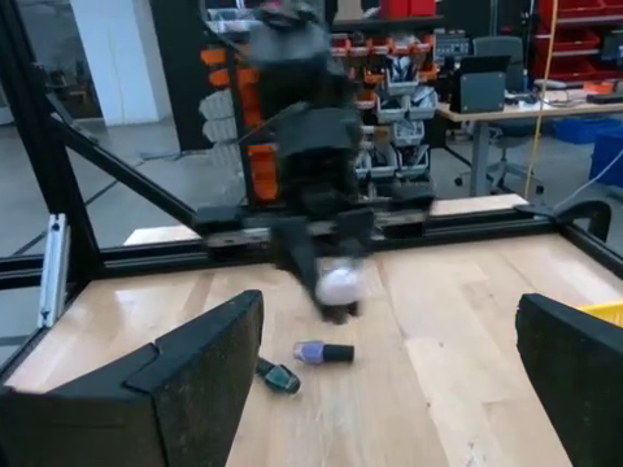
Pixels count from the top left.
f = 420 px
please estimate depth for pixel [108, 291]
Tell me briefly.
Answer:
Maybe 60 centimeters.
How far from the camera would you say pixel [327, 256] is? Answer in a sentence.
Answer:
It's roughly 31 centimeters from the lens.
Which is closer to the camera if you compare pixel [534, 121] and pixel [230, 113]? Answer in a sentence.
Answer:
Pixel [534, 121] is nearer the lens.
Identify the one closer to the camera: pixel [329, 256] or pixel [514, 87]. Tell me briefly.
Answer:
pixel [329, 256]
What's the 3D distance pixel [514, 87] to pixel [329, 256]? Tell me briefly.
Answer:
roughly 253 centimeters
How far does the camera sit from pixel [508, 75]? Answer in a sentence.
Answer:
It's 238 centimeters away.
Please determine how far apart pixel [108, 291] and pixel [534, 121] are. Answer in a sentence.
Answer:
My estimate is 209 centimeters.
Could you work out the distance between pixel [327, 256] and pixel [508, 75]? Tell me briefly.
Answer:
Roughly 256 centimeters in a straight line.
